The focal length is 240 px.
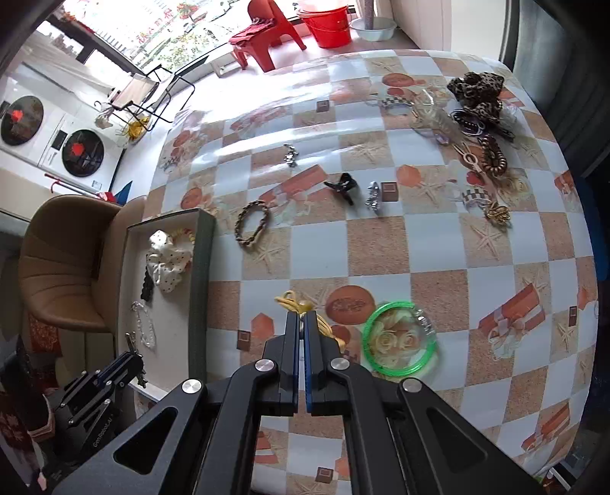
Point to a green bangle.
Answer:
(398, 339)

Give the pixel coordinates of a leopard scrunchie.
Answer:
[477, 95]

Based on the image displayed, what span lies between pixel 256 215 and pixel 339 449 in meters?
0.311

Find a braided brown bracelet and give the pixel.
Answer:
[252, 225]

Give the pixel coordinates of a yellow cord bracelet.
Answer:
(294, 301)

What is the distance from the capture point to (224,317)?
28.6cm

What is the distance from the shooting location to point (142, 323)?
1.108 ft

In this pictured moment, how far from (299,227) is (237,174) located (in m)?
0.140

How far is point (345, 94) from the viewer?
11.47 inches

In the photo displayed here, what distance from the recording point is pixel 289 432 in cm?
22.6

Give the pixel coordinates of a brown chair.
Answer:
[61, 259]

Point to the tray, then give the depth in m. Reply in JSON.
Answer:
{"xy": [202, 267], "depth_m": 0.296}

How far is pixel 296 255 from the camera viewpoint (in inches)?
10.63

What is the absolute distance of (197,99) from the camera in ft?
4.733

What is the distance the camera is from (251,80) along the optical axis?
37.0cm

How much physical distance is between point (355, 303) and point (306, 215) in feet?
0.385

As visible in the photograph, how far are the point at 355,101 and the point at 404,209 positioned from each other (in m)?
0.189

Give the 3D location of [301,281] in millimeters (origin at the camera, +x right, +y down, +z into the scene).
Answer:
(3, 24, 262)

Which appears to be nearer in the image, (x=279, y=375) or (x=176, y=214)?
(x=279, y=375)

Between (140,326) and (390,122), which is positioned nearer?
(390,122)

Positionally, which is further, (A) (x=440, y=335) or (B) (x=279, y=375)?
(A) (x=440, y=335)

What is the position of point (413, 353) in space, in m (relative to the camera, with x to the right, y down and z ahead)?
(0.117, 0.095, 0.205)

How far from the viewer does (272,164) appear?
0.310m
